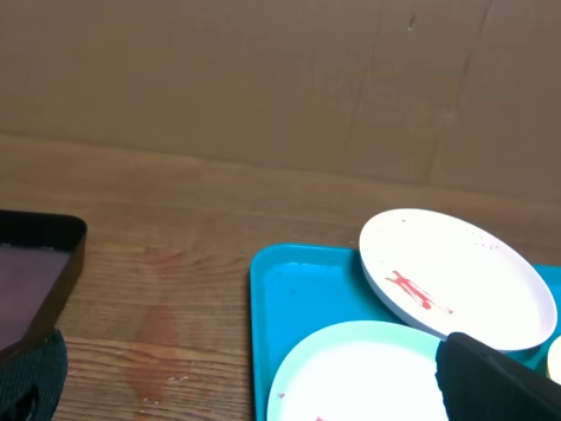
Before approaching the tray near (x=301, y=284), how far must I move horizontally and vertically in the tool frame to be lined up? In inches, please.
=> 1.8 right, 5.9 down
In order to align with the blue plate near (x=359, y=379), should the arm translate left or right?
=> right
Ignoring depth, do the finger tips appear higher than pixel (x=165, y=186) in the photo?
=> no
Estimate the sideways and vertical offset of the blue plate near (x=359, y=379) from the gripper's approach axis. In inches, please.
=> 3.1 right, 6.4 down
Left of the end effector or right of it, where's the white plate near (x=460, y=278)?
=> right
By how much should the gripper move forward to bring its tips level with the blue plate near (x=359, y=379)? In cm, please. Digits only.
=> 13.1
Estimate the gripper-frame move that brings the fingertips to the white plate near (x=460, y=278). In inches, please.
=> 8.6 right, 6.6 down, 10.4 forward
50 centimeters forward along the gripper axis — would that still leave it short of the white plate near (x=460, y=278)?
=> no
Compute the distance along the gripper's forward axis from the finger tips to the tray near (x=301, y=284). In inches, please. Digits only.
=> 9.1
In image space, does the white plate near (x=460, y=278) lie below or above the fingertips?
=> above
